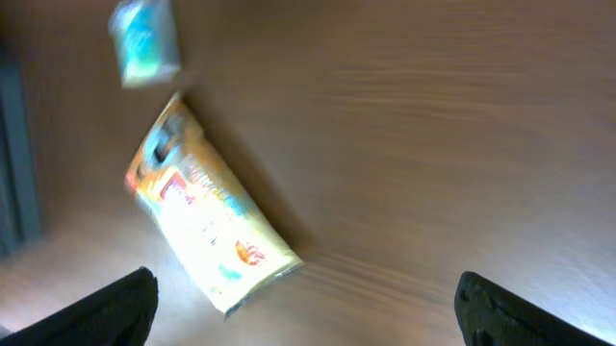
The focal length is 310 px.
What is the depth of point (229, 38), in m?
0.305
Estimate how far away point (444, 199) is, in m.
0.246
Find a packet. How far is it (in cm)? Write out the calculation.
Location: (234, 254)
Edges: (147, 135), (259, 286)
Size in the image = √((259 − 147)² + (286 − 135)²) = 188 px
Real size ≈ 20.3 cm
Distance = focal length × real size ÷ size in the image = 310 × 20.3 ÷ 188 = 33.5 cm
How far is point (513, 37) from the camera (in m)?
0.206
